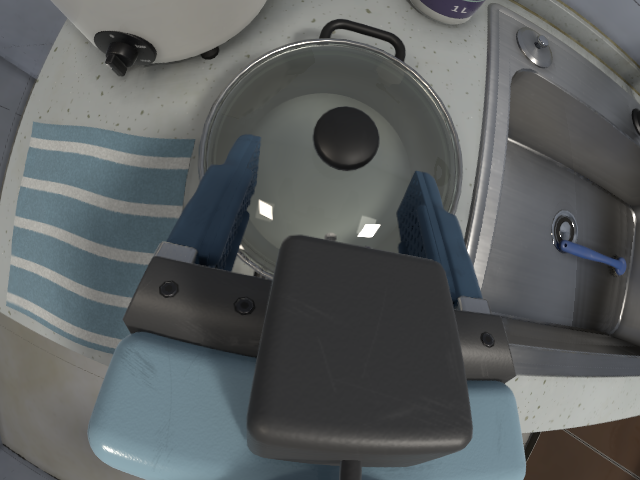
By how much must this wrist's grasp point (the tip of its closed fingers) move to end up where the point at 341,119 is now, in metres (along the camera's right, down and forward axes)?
(0.006, -0.042, 0.034)

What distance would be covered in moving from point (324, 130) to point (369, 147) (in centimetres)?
2.9

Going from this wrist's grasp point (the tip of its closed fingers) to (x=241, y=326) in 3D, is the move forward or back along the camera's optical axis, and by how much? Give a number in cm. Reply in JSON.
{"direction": "back", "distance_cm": 9.0}

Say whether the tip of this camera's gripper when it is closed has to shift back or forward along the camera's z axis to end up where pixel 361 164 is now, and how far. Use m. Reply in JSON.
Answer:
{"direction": "forward", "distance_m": 0.039}

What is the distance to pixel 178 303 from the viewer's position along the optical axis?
0.066 metres

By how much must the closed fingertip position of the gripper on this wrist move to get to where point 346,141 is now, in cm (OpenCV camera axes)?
(0.9, -2.8, 3.5)

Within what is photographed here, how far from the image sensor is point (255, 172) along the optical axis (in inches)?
5.69

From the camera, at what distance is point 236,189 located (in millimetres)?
112

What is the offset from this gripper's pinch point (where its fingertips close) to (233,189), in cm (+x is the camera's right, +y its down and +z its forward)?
(-3.7, 1.3, -4.3)

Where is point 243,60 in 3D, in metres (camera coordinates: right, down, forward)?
(-0.082, -0.192, 0.308)

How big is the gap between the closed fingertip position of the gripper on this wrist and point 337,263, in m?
0.107

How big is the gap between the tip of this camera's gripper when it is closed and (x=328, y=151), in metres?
0.042

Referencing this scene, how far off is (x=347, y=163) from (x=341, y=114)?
31 mm

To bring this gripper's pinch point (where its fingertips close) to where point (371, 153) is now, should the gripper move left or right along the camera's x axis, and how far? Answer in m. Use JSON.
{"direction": "right", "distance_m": 0.025}

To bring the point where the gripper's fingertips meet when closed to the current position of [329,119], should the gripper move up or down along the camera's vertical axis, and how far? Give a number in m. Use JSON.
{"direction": "up", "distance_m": 0.043}

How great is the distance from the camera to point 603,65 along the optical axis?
1.173 ft

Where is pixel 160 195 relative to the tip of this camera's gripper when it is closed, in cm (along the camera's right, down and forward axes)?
(-16.7, -1.4, 14.5)

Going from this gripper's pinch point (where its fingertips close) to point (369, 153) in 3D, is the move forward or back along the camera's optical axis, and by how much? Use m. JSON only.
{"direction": "forward", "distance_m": 0.038}

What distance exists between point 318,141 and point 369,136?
0.031 metres

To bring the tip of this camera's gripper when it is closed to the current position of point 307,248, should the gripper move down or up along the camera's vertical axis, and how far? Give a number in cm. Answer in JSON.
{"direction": "down", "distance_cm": 3.2}
